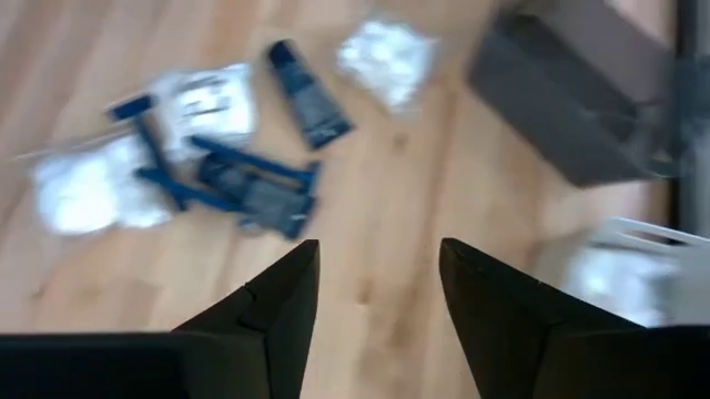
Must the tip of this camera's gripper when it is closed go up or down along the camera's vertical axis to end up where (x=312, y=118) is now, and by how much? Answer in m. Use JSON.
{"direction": "up", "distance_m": 0.092}

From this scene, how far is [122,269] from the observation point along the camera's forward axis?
301mm

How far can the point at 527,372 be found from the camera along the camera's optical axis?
65 millimetres

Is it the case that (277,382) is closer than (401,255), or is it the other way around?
(277,382)

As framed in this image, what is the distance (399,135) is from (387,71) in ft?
0.201

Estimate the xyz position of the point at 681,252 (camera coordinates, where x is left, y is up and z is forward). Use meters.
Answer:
(-0.271, -0.045, 0.294)

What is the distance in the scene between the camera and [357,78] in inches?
13.71

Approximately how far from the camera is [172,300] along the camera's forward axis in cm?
30.0

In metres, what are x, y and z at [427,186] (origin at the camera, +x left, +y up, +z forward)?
(-0.071, 0.011, 0.343)

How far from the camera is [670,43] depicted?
0.403m

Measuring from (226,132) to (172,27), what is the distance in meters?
0.137

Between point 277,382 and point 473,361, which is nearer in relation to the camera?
point 277,382

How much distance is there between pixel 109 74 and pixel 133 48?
0.034 meters

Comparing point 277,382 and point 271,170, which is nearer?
point 277,382

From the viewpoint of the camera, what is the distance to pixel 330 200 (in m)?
0.331

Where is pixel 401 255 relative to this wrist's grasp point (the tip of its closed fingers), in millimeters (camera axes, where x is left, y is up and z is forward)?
(-33, -33, 217)

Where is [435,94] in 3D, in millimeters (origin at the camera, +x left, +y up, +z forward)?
(-83, 104, 364)

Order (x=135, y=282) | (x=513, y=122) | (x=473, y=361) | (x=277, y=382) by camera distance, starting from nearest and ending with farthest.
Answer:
(x=277, y=382), (x=473, y=361), (x=135, y=282), (x=513, y=122)

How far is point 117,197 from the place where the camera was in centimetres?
29.3

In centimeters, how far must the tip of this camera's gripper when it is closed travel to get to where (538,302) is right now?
4.9

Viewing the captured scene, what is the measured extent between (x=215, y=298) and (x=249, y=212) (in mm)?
79

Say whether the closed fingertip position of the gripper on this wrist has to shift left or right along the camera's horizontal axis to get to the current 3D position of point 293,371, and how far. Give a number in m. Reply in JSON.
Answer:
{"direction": "left", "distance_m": 0.023}

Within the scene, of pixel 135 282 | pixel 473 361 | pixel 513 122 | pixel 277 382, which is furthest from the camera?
pixel 513 122

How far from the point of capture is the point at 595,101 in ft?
1.245

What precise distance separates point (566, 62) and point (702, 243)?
21.6 cm

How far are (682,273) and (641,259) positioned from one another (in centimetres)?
3.8

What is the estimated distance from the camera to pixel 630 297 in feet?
0.989
